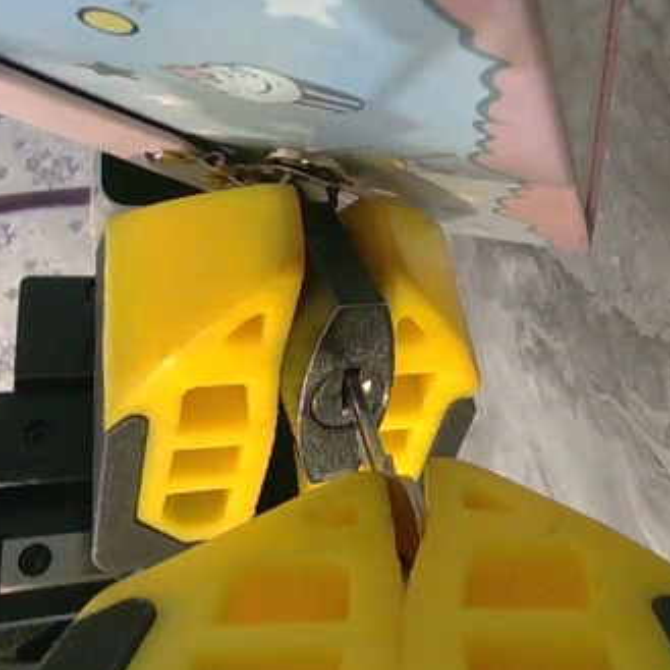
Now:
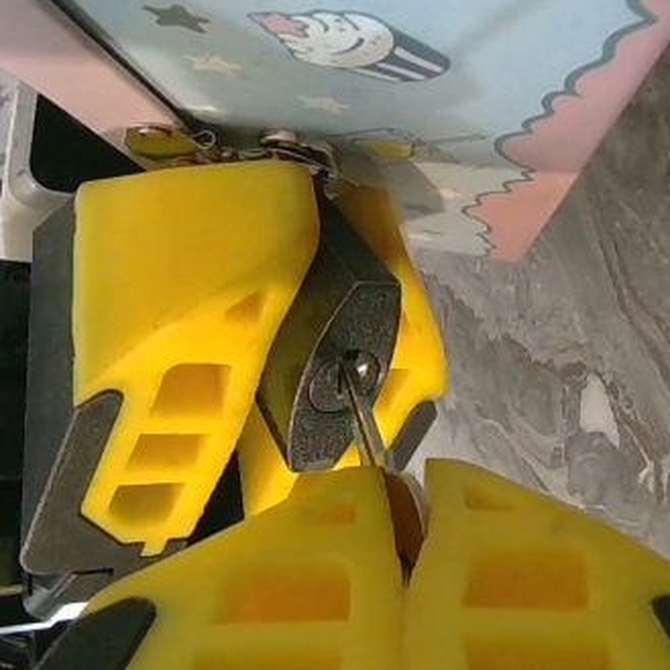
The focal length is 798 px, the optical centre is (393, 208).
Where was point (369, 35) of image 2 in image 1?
moved
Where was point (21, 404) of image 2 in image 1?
hidden
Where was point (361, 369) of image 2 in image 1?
moved
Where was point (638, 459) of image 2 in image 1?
out of view
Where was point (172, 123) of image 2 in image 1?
moved
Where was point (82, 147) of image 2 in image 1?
hidden
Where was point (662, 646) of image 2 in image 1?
on the gripper
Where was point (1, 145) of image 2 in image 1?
hidden
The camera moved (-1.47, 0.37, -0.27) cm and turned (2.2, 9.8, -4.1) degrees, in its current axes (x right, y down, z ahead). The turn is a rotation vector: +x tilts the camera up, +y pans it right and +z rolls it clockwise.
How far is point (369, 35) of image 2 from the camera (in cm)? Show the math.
In image 1: it moved, so can't triangulate
Estimated depth ≈ 7.5 cm
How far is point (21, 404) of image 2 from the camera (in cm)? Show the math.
In image 1: hidden, so can't triangulate
Estimated depth ≈ 15.0 cm
